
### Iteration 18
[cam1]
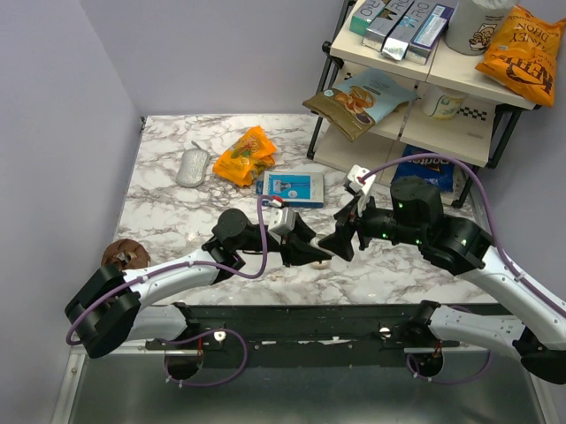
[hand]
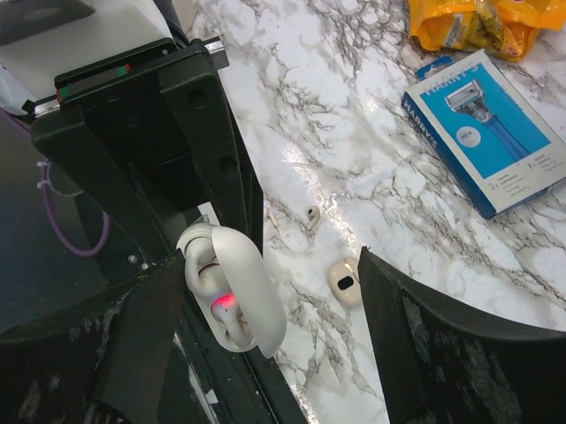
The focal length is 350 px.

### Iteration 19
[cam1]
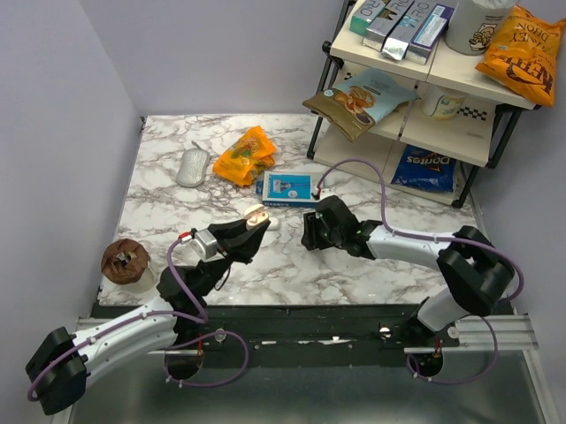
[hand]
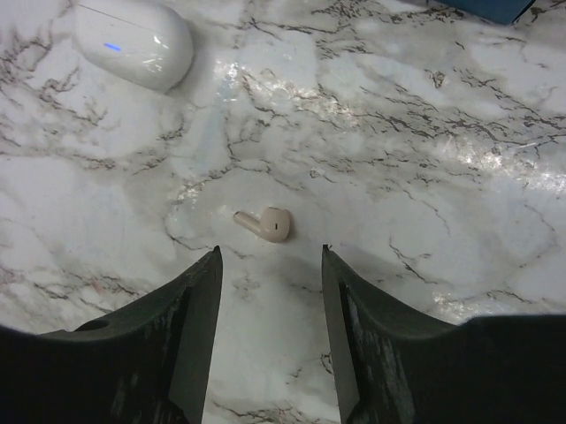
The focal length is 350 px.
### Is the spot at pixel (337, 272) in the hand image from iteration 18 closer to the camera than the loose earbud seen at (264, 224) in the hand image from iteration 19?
nope

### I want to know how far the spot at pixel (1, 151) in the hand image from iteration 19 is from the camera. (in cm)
around 23.2 centimeters

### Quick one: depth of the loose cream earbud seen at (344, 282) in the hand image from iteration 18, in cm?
around 39.9 centimeters

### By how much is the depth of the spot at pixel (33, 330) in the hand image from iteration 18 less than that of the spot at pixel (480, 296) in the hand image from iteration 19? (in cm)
8.9 centimeters

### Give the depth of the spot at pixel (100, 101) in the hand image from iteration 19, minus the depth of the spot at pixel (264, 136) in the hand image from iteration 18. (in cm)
-28.8 centimeters

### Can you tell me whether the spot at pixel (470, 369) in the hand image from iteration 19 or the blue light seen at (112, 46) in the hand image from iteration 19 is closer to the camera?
the spot at pixel (470, 369) in the hand image from iteration 19

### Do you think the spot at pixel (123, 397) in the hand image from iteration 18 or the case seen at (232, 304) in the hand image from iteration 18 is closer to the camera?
the spot at pixel (123, 397) in the hand image from iteration 18

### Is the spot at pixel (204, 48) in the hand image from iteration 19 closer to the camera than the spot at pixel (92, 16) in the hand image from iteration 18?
nope

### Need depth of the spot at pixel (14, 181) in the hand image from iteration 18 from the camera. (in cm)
around 53.5 centimeters

